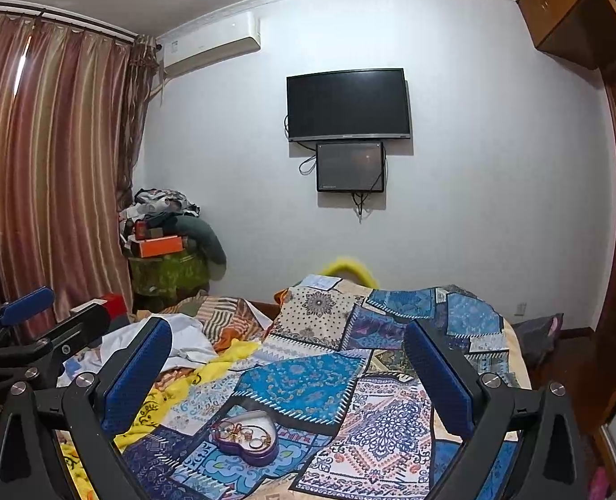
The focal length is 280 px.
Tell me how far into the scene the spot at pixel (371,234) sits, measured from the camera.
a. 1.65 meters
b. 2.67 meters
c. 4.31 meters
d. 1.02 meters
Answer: a. 1.65 meters
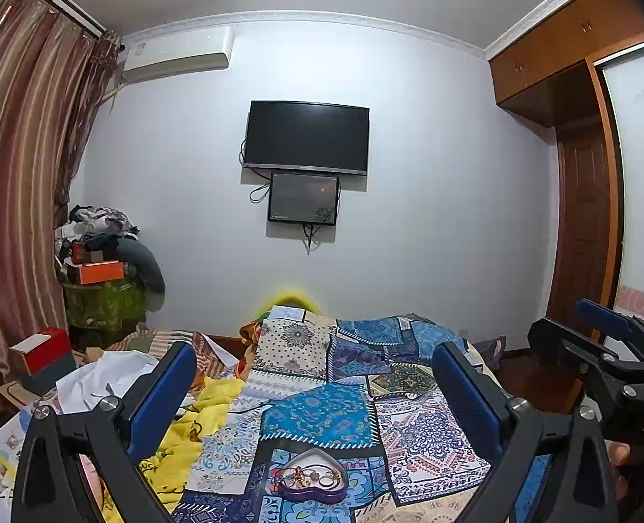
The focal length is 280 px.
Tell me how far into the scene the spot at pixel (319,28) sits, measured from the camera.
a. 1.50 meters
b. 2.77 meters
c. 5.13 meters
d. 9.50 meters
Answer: a. 1.50 meters
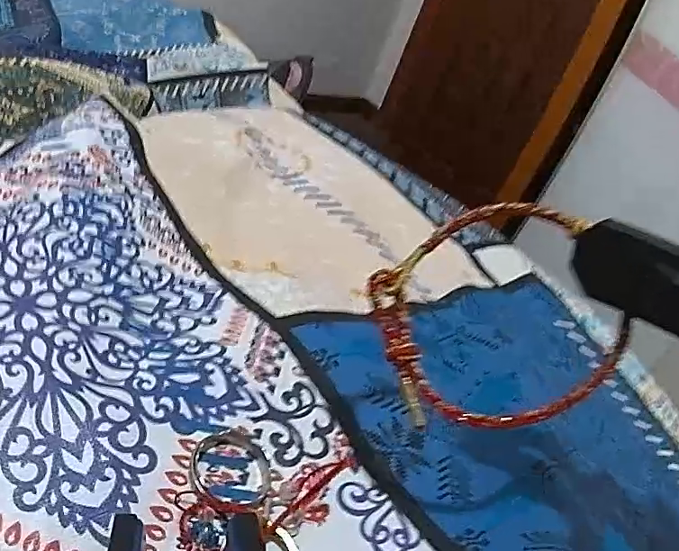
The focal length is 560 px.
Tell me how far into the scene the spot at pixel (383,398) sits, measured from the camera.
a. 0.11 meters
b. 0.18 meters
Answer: b. 0.18 meters
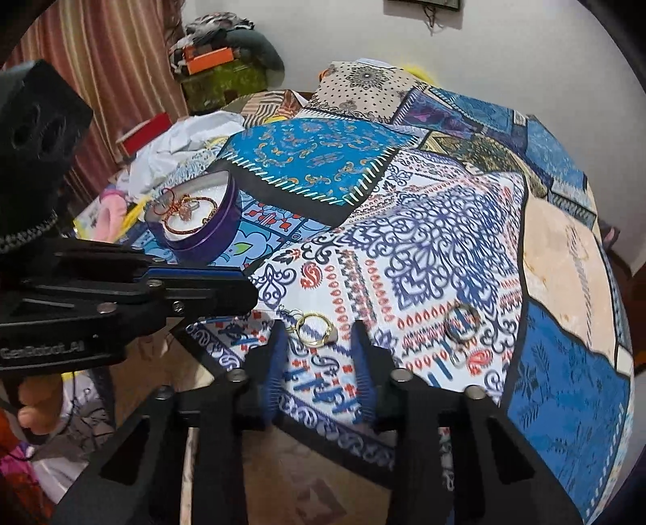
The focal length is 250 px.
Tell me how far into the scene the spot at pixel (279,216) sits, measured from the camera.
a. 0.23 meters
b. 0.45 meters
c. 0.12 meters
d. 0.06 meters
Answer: a. 0.23 meters
